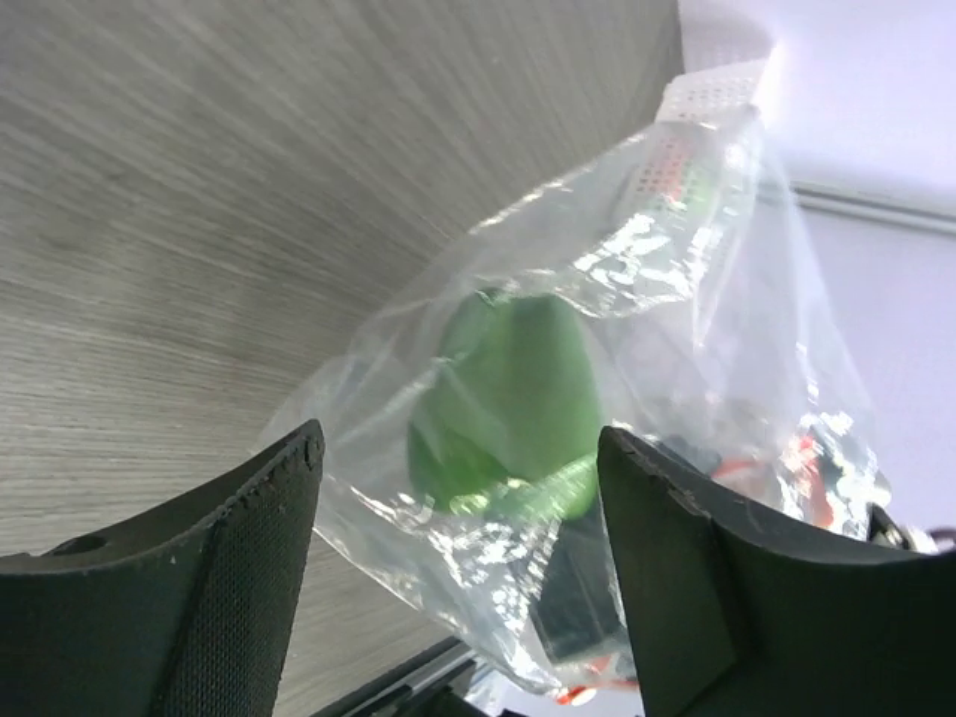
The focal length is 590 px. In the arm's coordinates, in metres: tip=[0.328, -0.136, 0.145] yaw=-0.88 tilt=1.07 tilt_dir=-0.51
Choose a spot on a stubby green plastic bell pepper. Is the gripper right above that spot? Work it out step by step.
Stubby green plastic bell pepper: at (505, 424)
Where the gripper would land: (146, 315)
Error right in the image ≈ 0.045 m
Error up in the image ≈ -0.032 m
Image right, in the arm's axes = (cos(yaw), sin(yaw)) = (cos(-0.88), sin(-0.88)) = (0.637, -0.771)
Image up, in the arm's axes = (-sin(yaw), cos(yaw)) = (0.771, 0.637)
Move = error right · image right + error up · image up = 0.045 · (0.637, -0.771) + (-0.032) · (0.771, 0.637) = (0.004, -0.055) m
Target = tip + move = (0.328, -0.136) + (0.004, -0.055) = (0.332, -0.191) m
Distance to move = √(0.004² + (-0.055)²) = 0.055 m
Lined up (within 0.02 m)? 0.055 ≥ 0.02, so no
